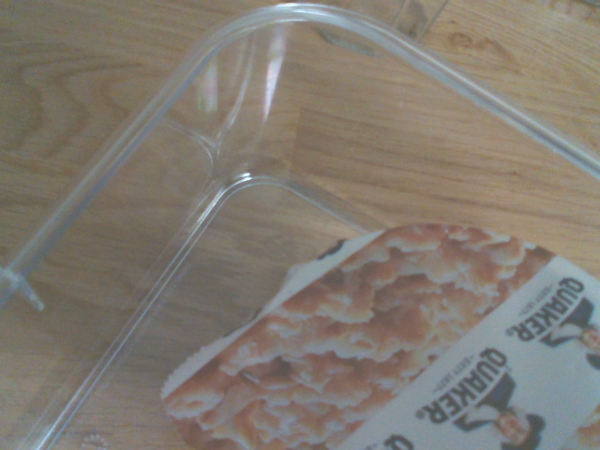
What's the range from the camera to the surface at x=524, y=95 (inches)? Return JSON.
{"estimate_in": 10.9}
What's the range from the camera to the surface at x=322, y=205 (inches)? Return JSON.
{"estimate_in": 9.0}
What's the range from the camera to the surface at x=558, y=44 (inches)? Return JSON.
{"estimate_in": 11.7}
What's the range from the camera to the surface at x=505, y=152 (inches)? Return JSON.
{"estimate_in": 10.3}
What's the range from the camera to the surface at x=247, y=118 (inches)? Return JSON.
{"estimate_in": 9.2}
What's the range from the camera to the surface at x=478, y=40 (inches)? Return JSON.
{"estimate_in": 11.1}
